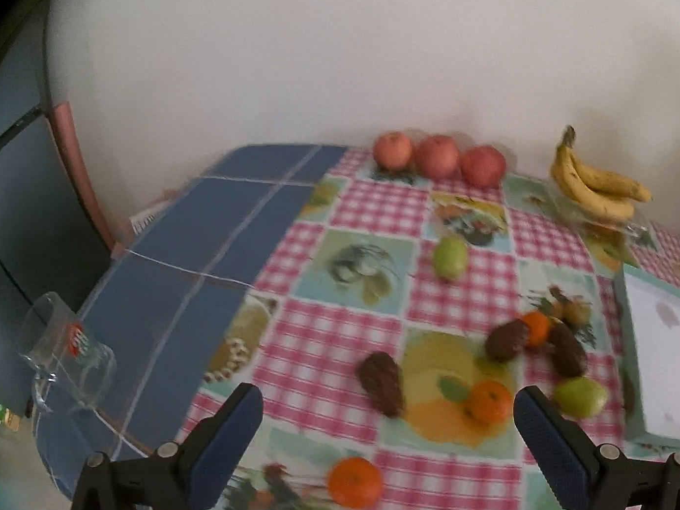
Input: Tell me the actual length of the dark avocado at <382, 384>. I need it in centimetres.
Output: Best guess, 5.4 centimetres.
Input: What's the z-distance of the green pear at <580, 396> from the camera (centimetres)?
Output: Approximately 20.8 centimetres.
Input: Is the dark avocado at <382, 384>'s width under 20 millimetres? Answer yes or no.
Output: no
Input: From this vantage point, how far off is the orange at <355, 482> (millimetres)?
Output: Its depth is about 170 millimetres.
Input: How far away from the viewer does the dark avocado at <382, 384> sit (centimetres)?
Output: 22.3 centimetres or so.
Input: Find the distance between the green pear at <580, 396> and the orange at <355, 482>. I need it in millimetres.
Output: Looks like 193 millimetres.
